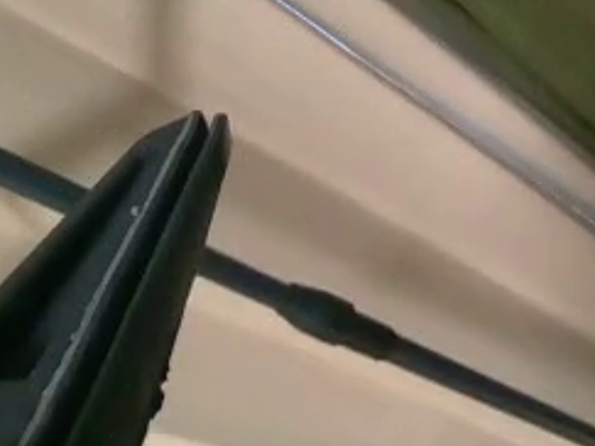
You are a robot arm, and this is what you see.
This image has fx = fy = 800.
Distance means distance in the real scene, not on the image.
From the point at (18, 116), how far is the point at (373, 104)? 298 mm.
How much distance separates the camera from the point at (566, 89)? 814 mm.
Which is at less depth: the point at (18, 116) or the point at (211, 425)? The point at (18, 116).
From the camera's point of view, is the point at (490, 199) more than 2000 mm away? No.
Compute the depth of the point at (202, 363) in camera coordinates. 845 mm.
